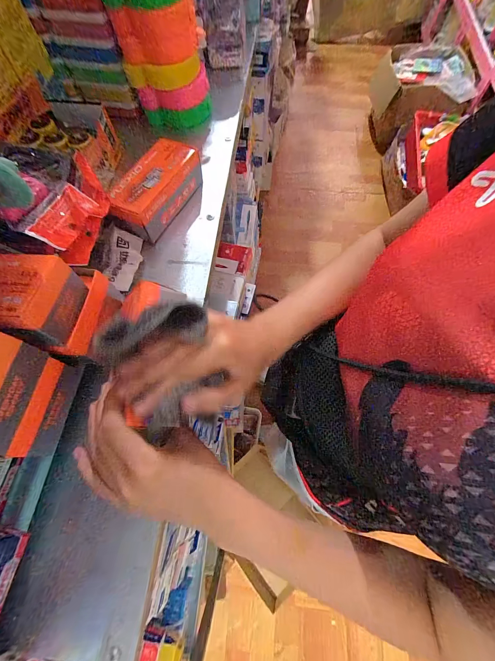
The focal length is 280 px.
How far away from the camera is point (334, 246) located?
5.244 feet

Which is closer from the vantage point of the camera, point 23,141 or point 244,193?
point 23,141

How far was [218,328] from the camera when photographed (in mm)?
226

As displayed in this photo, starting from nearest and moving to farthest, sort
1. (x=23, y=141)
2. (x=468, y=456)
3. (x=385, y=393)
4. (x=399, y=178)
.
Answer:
(x=468, y=456)
(x=385, y=393)
(x=23, y=141)
(x=399, y=178)

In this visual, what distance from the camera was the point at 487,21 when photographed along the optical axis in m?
1.538

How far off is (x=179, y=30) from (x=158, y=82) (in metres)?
0.065

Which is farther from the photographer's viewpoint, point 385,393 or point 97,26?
point 97,26

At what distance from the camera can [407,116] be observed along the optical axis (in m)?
1.613

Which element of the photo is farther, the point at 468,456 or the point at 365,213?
the point at 365,213

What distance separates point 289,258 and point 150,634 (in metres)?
1.559

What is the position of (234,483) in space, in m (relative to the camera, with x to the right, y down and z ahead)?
(-0.010, 0.126, 0.230)

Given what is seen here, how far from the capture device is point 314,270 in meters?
1.559

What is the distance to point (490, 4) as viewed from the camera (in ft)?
4.951

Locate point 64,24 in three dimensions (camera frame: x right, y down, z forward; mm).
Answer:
(-242, -404, 369)

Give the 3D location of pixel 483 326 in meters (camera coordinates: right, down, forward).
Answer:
(0.134, -0.002, 0.158)

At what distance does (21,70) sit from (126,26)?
14.3 centimetres

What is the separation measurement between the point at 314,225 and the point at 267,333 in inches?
63.48

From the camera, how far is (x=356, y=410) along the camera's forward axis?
22.4 centimetres

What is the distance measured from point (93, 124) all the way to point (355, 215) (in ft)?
5.421

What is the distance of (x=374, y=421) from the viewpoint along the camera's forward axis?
0.660 ft

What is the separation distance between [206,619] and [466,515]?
653mm

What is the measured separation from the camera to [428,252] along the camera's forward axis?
0.629 ft

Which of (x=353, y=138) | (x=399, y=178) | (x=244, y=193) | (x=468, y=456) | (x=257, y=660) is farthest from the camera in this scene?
(x=353, y=138)
